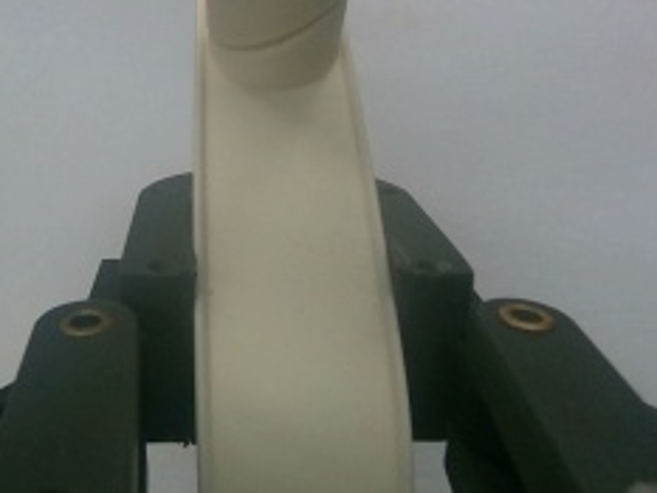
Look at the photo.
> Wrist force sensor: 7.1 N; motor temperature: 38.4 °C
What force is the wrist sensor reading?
The wrist force sensor reads 7.1 N.
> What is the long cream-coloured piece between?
It is between the two dark jaws of the gripper.
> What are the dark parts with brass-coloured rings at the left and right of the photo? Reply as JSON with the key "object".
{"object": "robot gripper fingers"}
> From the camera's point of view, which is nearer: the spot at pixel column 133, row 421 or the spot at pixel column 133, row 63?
the spot at pixel column 133, row 421
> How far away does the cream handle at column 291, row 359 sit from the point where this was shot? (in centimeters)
7.6 centimetres
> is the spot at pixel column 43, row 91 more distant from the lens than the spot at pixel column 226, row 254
yep
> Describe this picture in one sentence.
A dark gripper with brass-coloured rings on its joints is around a long, smooth cream-coloured object, against a plain pale grey background.
